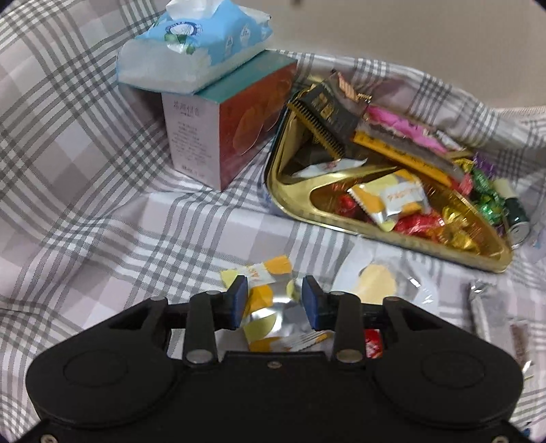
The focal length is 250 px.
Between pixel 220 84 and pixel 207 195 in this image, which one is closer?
pixel 220 84

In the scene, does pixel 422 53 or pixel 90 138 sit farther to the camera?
pixel 422 53

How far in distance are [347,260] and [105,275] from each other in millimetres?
184

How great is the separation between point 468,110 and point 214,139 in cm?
34.3

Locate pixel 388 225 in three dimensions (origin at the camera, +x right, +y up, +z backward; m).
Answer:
(0.093, -0.002, -0.197)

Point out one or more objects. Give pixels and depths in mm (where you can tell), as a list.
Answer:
- clear-wrapped yellow pastry (377, 279)
- red-and-white box (222, 119): 174 mm
- gold tray (290, 185): 208 mm
- yellow-and-silver snack packet (269, 306): 158 mm
- tissue pack (191, 51): 132 mm

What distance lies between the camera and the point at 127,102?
0.182m

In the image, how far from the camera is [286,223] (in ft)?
0.671

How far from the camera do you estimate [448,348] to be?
0.054 meters

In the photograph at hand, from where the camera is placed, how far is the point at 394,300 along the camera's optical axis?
94mm

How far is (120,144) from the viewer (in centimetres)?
18.9

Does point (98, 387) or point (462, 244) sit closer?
point (98, 387)

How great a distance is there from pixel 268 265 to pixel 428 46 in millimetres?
335

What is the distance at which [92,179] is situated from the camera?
0.172m

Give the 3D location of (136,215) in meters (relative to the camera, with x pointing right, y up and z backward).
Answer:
(-0.115, 0.006, -0.188)

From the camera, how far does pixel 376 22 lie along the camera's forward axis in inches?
8.81

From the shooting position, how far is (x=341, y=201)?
0.210 meters

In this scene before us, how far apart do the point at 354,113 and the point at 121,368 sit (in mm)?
254
